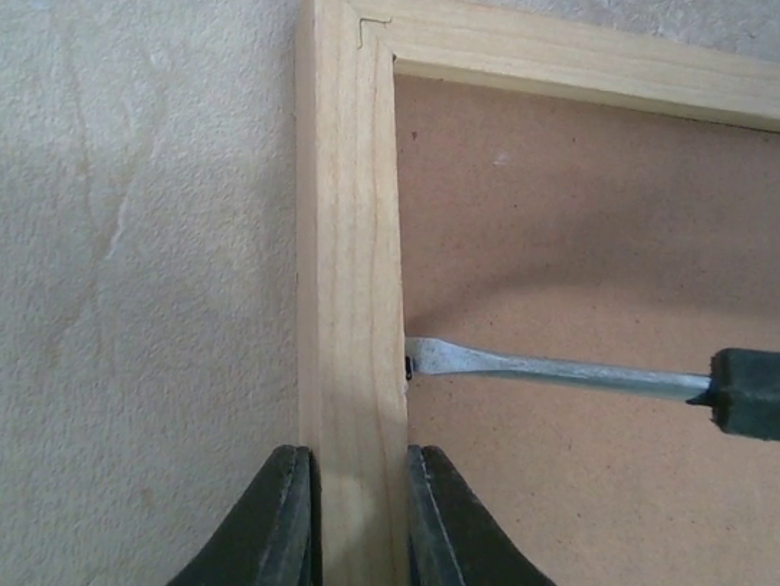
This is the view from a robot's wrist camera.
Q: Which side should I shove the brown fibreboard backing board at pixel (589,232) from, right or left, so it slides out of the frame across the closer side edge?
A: left
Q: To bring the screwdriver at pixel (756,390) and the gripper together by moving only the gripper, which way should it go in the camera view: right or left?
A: right
